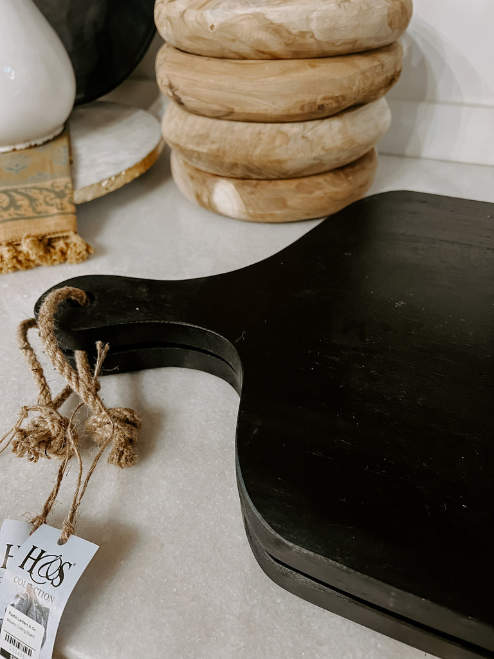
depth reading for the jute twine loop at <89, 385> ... 0.49 meters.
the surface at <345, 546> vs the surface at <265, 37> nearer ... The surface at <345, 546>.
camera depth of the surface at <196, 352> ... 0.53 meters.
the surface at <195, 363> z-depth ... 0.54 meters.
